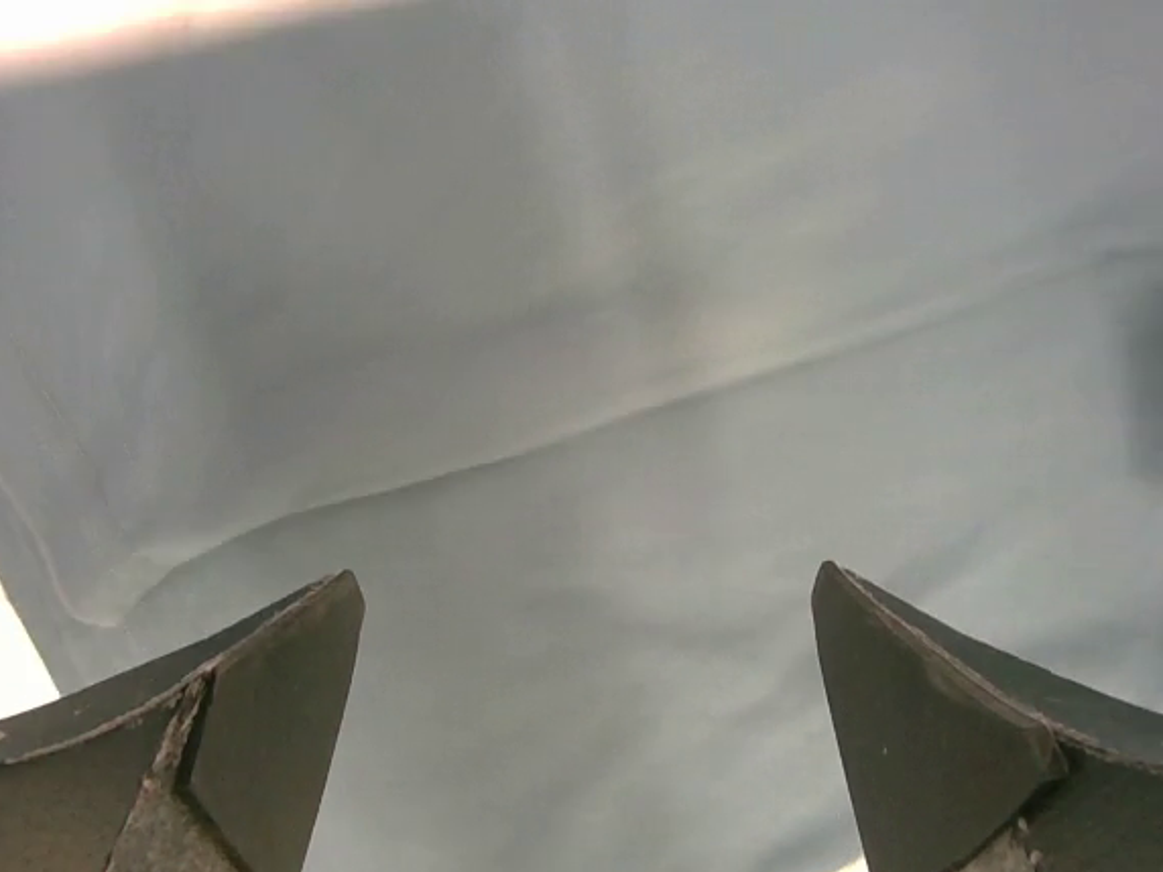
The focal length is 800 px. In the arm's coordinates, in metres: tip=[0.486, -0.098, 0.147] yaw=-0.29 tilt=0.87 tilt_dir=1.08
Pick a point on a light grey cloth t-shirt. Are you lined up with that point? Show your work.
Light grey cloth t-shirt: at (572, 320)
Where the gripper would land if it went straight down: (502, 532)
Error right in the image ≈ 0.024 m
Error up in the image ≈ 0.072 m
Image right, in the arm's axes = (cos(yaw), sin(yaw)) = (cos(-0.29), sin(-0.29)) = (0.958, -0.286)
Image up, in the arm's axes = (-sin(yaw), cos(yaw)) = (0.286, 0.958)
Move = error right * image right + error up * image up = 0.024 * (0.958, -0.286) + 0.072 * (0.286, 0.958) = (0.044, 0.062) m
Goal = tip + move = (0.486, -0.098) + (0.044, 0.062) = (0.530, -0.036) m
Length of the move = sqrt(0.044^2 + 0.062^2) = 0.076 m
Lined up (within 0.02 m)? 0.076 >= 0.02, so no
